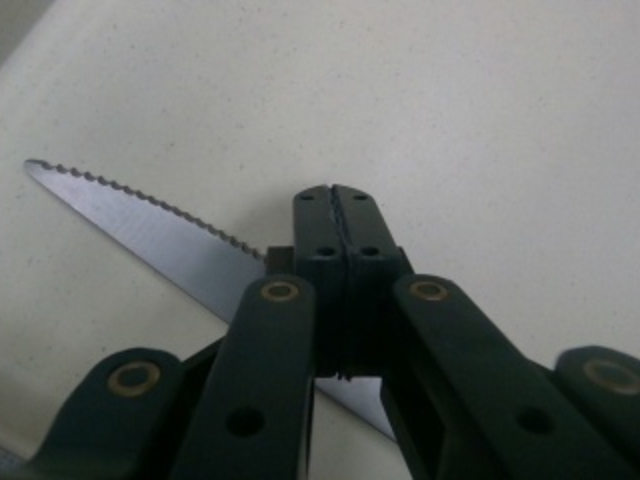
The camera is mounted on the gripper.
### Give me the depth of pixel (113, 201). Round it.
10 centimeters.

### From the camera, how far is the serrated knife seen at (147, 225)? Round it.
10 centimeters.

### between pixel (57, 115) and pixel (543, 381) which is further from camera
Pixel (57, 115).

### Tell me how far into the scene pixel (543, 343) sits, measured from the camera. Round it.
13 centimeters.

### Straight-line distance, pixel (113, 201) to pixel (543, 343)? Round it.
12 centimeters.

